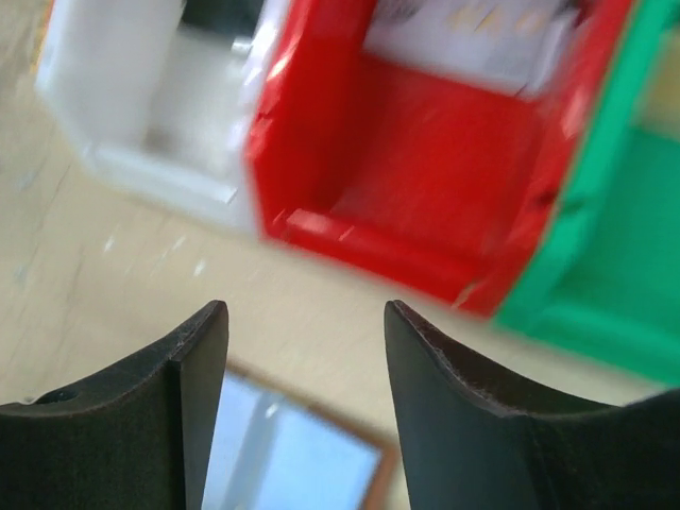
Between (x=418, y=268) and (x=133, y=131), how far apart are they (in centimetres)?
19.4

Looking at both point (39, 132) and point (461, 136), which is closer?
point (461, 136)

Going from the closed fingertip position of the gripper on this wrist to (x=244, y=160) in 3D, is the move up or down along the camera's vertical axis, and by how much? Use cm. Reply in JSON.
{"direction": "up", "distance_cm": 5.8}

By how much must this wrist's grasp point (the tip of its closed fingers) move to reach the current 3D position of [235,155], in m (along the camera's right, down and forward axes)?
(-0.034, -0.061, 0.049)

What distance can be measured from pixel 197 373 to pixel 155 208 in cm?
21.4

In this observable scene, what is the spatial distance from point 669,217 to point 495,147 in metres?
0.086

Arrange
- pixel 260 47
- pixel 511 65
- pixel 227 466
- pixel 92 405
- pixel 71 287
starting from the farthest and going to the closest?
pixel 71 287 > pixel 227 466 > pixel 511 65 > pixel 260 47 > pixel 92 405

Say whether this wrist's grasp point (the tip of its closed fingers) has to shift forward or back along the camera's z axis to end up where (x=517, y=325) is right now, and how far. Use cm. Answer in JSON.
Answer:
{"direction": "forward", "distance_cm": 6.1}

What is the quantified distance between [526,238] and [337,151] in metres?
0.123

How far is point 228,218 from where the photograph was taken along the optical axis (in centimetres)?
24.4

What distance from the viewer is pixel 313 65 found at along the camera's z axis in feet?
0.672

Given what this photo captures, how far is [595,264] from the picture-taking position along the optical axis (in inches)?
9.13

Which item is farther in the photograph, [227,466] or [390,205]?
[227,466]

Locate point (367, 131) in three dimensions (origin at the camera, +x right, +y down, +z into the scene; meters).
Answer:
(0.014, -0.068, 0.255)

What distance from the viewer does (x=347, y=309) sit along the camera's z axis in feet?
0.869

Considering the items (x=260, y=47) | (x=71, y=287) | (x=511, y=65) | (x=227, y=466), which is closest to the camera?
(x=260, y=47)

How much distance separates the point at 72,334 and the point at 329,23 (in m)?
0.266

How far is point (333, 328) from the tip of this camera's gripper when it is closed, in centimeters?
12.1

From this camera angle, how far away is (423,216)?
251mm

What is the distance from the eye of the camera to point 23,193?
318 millimetres

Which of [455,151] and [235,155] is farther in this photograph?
[455,151]

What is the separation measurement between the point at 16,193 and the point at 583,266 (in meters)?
0.369

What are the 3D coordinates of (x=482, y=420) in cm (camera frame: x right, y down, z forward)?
(2.0, 2.3, 6.6)

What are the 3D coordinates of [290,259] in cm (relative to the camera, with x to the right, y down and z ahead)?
(-3.0, 0.3, 27.2)

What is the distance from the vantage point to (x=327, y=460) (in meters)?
0.265

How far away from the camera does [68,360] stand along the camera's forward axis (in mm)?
315

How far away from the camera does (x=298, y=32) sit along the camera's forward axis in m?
0.184
